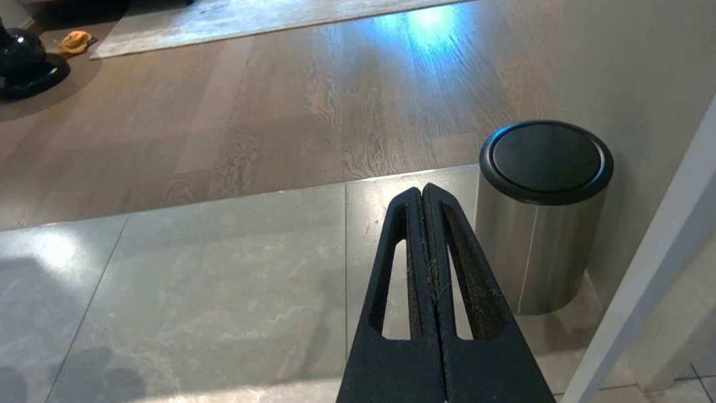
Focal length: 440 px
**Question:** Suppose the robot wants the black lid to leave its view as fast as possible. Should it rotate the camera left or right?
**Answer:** Left.

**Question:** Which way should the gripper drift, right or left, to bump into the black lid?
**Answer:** Right.

